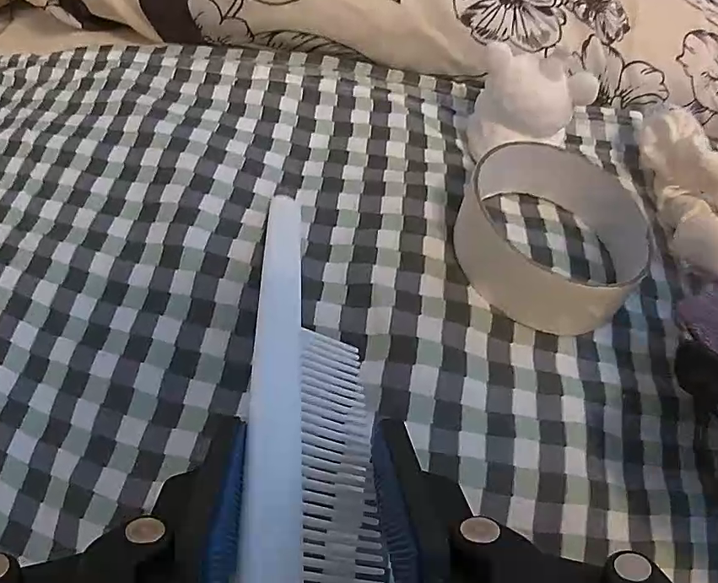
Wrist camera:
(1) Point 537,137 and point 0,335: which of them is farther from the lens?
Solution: point 537,137
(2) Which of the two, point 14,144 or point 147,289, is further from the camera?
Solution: point 14,144
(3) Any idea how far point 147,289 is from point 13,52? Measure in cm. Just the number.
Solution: 27.5
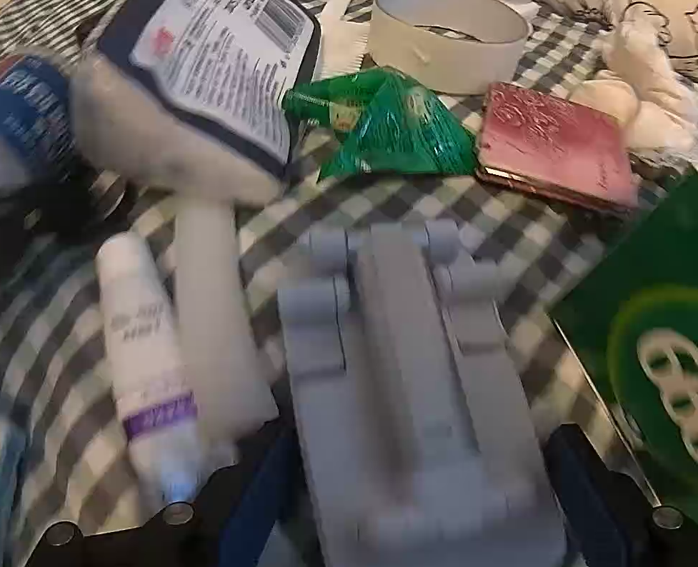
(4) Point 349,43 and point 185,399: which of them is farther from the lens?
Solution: point 349,43
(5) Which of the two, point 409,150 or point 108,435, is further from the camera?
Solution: point 409,150
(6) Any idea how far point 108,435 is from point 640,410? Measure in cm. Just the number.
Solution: 15.4
